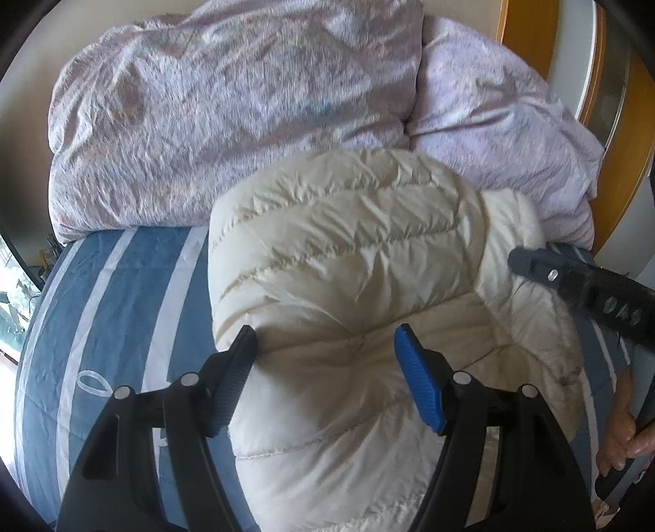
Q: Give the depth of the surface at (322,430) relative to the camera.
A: 9.3 centimetres
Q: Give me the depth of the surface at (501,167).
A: 28.6 centimetres
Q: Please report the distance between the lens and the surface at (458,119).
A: 26.5 centimetres
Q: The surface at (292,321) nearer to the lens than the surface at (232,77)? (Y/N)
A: Y
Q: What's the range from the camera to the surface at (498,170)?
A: 28.9 centimetres
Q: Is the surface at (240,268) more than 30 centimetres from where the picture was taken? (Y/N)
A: N
